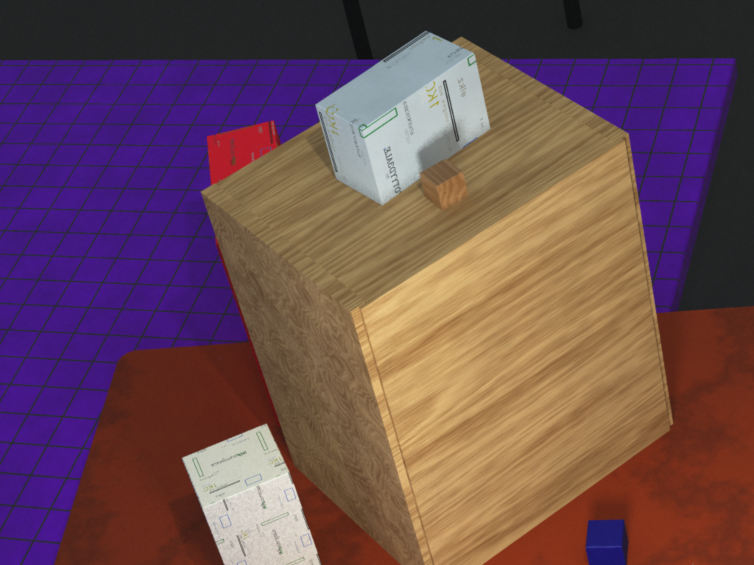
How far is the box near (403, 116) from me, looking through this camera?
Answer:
149 cm.
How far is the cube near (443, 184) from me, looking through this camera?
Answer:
148 cm.
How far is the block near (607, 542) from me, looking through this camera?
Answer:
160 cm.
